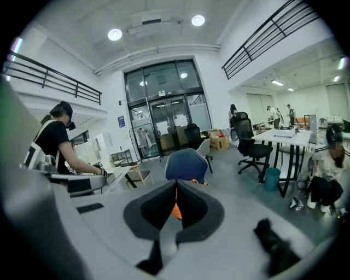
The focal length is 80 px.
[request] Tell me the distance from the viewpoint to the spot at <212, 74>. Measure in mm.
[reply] approximately 3096 mm
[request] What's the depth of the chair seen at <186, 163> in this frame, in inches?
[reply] approximately 33.5 in
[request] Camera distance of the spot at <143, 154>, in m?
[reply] approximately 3.744 m
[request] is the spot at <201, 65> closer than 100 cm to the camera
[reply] no
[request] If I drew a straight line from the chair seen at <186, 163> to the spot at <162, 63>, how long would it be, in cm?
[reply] approximately 473.5 cm
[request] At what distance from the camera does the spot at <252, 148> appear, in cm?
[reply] approximately 118.0 cm
